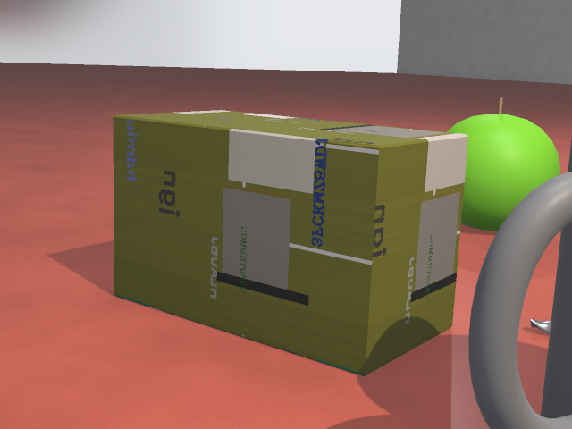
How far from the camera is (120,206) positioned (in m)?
0.33

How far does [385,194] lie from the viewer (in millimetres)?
254

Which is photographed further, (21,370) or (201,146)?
(201,146)

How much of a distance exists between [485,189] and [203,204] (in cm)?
22.2

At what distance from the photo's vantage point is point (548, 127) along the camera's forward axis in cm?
133.0

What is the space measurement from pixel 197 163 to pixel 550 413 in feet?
0.51

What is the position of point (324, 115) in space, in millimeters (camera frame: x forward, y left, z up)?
(1395, -70, 177)

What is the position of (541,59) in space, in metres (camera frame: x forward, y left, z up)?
(4.523, -1.479, 0.899)

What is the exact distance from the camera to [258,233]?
0.28 meters

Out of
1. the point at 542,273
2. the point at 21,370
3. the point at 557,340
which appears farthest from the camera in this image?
the point at 542,273

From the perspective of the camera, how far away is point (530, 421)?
0.16m

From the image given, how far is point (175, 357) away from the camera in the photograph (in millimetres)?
273

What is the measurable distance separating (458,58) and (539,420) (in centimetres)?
518.7

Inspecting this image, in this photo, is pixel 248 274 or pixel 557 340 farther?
pixel 248 274

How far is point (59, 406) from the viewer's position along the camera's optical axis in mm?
232

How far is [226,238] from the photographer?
0.29 meters

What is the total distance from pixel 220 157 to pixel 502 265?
0.15m

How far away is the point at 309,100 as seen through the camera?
6.046 ft

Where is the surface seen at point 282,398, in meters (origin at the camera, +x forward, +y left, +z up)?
(0.244, 0.001, -0.057)

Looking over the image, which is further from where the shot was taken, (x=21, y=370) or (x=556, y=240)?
(x=556, y=240)

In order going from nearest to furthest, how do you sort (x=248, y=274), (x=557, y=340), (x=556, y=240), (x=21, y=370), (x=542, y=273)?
(x=557, y=340) < (x=21, y=370) < (x=248, y=274) < (x=542, y=273) < (x=556, y=240)

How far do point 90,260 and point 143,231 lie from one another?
0.277ft

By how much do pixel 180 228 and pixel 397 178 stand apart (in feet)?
0.31
